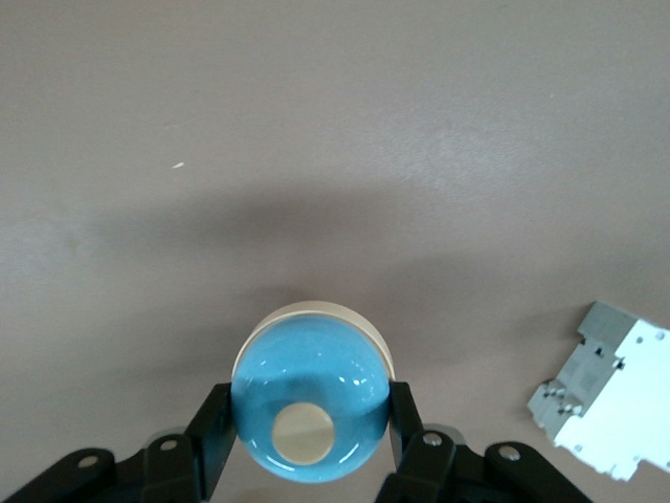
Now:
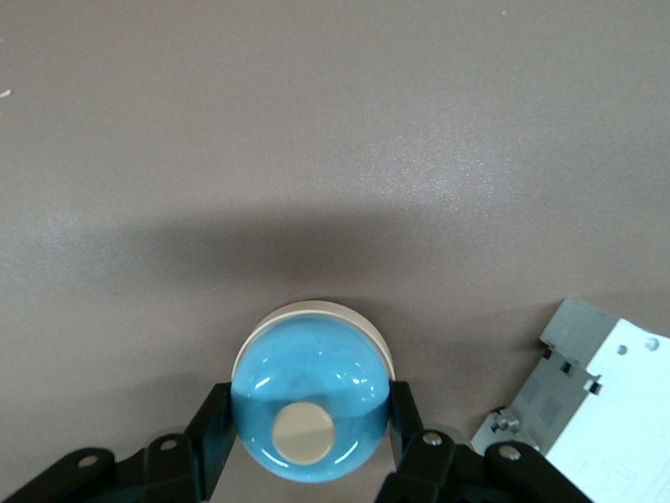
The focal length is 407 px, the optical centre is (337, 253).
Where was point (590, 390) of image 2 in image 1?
[617, 367]
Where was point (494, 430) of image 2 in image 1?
[545, 396]
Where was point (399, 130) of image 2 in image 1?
[474, 182]
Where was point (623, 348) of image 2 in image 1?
[640, 339]
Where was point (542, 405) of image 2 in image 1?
[581, 377]
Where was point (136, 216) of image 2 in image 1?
[277, 250]
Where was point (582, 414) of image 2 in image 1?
[611, 384]
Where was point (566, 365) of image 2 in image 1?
[598, 349]
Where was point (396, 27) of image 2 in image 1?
[471, 106]
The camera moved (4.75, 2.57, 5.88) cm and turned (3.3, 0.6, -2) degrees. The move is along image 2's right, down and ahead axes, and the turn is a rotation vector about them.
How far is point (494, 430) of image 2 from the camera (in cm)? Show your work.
Same point in image 1: (545, 396)
Lens distortion: small
Without the rotation = (545, 396) rotated by (-3.3, -0.6, 2) degrees = (539, 429)
Parallax in x = 539 - 494 = 45 px
Pixels from centre = 539 - 337 = 202 px
Depth = (focal length · move right - pixels from centre · move ahead) / parallax = (407 · 4.75 - 202 · 5.88) / 45 = (1933.25 - 1187.76) / 45 = 745.49 / 45 = 16.6 cm
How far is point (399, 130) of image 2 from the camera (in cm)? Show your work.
Same point in image 1: (474, 182)
Lens distortion: small
Without the rotation = (474, 182) rotated by (-3.3, -0.6, 2) degrees = (470, 211)
Parallax in y = 211 - 130 = 81 px
Pixels from centre = 211 - 253 = -42 px
Depth = (focal length · move down - pixels from centre · move ahead) / parallax = (407 · 2.57 - (-42) · 5.88) / 81 = (1045.99 - (-246.96)) / 81 = 1292.95 / 81 = 16.0 cm
